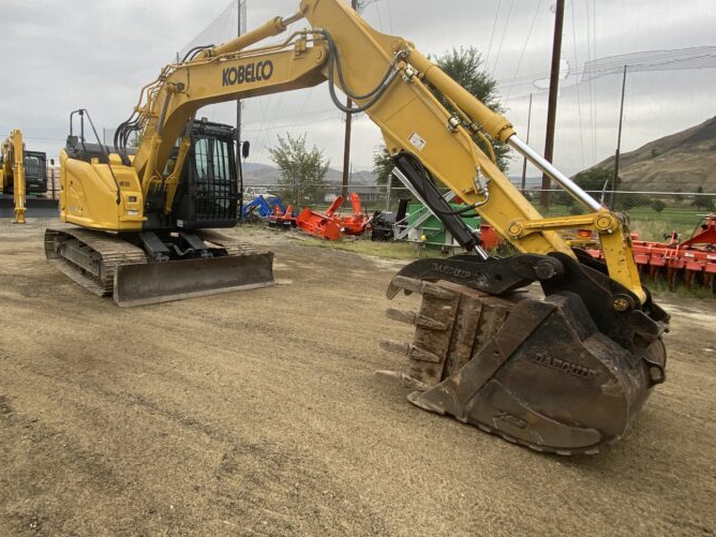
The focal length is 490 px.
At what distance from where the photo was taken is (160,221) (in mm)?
7377

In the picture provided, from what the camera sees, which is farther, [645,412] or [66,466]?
[645,412]

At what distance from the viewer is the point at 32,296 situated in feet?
19.8

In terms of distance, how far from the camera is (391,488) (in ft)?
8.91

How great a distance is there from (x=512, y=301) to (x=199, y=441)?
7.24 feet

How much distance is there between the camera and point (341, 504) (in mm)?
2541

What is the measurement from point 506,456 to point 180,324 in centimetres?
363

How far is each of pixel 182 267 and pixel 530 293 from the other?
4587 mm

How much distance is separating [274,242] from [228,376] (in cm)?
940

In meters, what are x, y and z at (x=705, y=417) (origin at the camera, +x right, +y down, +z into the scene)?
(2.47, 1.06, 4.03)

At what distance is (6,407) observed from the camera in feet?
10.3

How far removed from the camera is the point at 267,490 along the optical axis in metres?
2.59

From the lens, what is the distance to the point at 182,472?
2651mm

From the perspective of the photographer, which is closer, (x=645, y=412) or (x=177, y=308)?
(x=645, y=412)

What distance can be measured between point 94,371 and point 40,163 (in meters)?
20.6

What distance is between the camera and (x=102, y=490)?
242 centimetres

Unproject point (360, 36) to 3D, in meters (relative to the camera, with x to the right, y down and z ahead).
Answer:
(0.01, -2.16, 4.47)

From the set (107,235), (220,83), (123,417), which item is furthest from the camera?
(107,235)

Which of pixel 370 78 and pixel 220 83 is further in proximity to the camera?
pixel 220 83

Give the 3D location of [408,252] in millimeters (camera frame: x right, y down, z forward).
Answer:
(1174, -434, 12459)

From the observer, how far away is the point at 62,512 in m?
2.23

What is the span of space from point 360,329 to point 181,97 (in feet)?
13.1

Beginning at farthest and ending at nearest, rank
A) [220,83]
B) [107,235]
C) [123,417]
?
[107,235]
[220,83]
[123,417]
